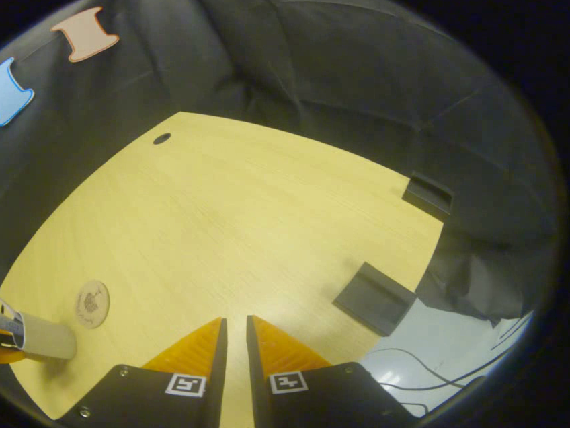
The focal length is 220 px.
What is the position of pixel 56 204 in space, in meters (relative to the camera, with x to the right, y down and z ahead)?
(-0.688, -0.071, 0.406)

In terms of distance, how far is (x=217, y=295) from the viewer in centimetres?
21.5

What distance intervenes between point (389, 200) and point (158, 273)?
12.03 inches

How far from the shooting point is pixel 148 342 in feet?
0.565

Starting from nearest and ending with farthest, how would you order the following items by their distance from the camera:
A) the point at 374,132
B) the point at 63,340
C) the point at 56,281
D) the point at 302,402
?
the point at 302,402
the point at 63,340
the point at 56,281
the point at 374,132

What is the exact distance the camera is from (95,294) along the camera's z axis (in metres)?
0.208

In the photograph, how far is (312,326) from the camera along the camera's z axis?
18.1 cm

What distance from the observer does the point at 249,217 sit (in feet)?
0.920

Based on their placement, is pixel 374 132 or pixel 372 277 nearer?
pixel 372 277

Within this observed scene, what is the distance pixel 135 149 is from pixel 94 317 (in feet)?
1.645

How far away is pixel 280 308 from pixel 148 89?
0.711 m

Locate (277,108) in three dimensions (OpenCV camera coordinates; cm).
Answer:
(-0.2, -38.9, 65.1)

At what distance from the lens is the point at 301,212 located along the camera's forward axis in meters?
0.265

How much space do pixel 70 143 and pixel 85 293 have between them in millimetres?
501

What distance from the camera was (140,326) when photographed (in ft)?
0.607

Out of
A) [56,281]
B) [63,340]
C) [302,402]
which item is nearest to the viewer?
[302,402]

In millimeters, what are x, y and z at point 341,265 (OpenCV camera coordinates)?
(58, 55, 213)

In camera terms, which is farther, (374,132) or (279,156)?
(374,132)

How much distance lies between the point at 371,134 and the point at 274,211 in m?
0.375

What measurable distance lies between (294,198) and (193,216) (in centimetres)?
14.4

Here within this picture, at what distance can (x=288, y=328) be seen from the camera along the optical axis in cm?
18.2

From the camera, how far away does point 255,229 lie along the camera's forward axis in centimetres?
26.6

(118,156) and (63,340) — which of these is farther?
(118,156)
